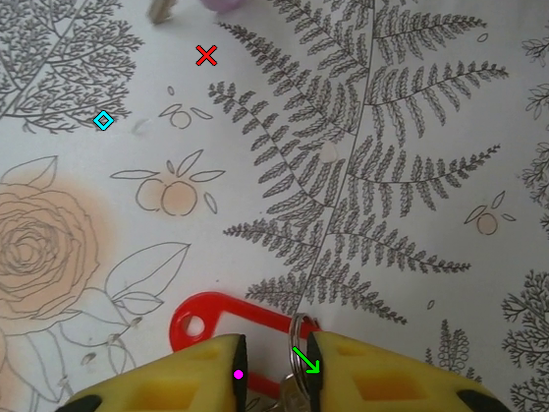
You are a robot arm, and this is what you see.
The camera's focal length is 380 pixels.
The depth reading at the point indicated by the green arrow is eight centimetres.
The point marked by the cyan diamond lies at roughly eleven centimetres from the camera.
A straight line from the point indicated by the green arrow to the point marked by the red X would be ten centimetres long.
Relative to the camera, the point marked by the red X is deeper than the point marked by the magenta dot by four centimetres.
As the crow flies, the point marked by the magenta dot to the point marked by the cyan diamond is eight centimetres.
